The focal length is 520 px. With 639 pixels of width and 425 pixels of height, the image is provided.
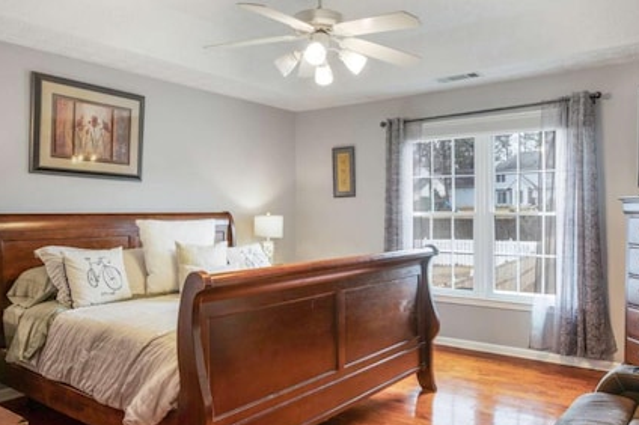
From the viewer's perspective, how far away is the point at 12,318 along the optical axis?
135 inches

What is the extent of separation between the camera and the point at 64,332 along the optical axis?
3.04 meters

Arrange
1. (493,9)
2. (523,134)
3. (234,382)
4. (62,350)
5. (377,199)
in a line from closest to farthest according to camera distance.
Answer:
(234,382), (62,350), (493,9), (523,134), (377,199)

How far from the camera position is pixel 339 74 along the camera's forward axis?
4972 millimetres

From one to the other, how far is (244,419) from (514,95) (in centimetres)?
356

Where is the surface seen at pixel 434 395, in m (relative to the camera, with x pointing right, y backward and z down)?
(0.83, -3.66, 1.32)

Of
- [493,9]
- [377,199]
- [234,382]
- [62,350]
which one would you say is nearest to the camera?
[234,382]

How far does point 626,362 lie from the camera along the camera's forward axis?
11.6ft

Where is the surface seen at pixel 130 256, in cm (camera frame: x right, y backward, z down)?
(-139, -395, 33)

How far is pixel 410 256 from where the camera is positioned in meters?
3.58

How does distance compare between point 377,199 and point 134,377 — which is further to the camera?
point 377,199

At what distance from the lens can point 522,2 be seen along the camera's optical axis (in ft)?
12.0

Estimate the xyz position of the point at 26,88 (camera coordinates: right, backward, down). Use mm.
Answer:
(-2053, -3838, -873)

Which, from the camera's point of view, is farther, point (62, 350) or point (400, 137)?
point (400, 137)

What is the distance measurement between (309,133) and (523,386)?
3.52 m

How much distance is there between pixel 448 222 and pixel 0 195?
12.0 ft

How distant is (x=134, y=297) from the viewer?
3728 millimetres

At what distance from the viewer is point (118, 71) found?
438 cm

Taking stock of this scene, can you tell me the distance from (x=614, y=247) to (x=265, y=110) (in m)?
3.67

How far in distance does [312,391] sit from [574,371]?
2.48m

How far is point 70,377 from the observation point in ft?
9.51

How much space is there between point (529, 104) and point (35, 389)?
419cm

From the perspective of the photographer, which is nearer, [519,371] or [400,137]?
[519,371]
